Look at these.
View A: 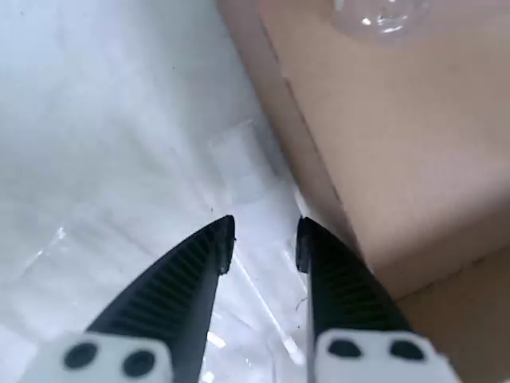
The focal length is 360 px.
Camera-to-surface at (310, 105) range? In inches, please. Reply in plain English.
Its depth is about 6.0in.
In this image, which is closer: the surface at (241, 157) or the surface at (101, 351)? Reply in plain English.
The surface at (101, 351) is in front.
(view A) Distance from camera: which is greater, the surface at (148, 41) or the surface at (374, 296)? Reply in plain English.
Looks like the surface at (148, 41).
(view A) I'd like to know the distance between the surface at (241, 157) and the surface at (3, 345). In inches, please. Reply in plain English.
Close to 4.8in.
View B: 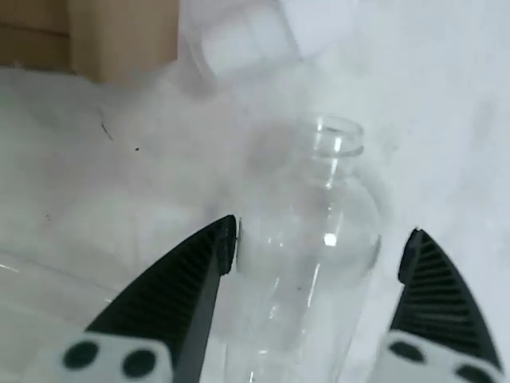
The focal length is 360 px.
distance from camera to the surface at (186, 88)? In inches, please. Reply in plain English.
4.8in or so.
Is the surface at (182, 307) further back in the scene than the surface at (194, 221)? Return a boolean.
False
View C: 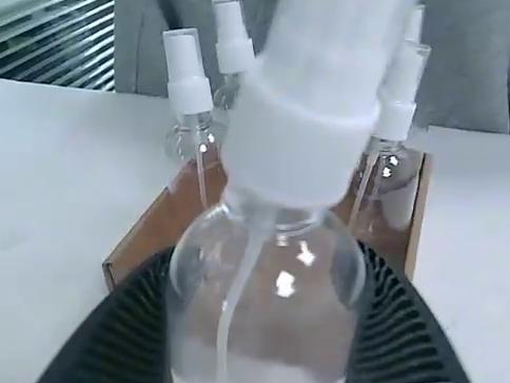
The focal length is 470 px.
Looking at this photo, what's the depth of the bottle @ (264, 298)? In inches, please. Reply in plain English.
The camera is 4.0in from the bottle @ (264, 298).
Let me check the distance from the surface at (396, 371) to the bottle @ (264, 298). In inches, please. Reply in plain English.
~1.2in
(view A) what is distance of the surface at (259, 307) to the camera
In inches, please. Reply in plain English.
Estimated at 6.3in.
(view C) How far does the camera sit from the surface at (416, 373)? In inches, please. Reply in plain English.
About 3.4in from the camera.
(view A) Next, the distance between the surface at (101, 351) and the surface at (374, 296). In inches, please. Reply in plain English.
2.7in or so.
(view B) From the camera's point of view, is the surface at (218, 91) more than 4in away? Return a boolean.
True
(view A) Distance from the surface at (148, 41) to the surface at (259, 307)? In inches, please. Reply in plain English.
Somewhere around 4.7in.
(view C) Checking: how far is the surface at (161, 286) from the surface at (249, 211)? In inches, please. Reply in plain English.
Close to 1.3in.
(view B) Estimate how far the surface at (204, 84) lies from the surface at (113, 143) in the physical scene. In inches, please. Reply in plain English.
My estimate is 1.6in.
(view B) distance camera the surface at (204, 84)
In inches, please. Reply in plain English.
That's 4.8in.
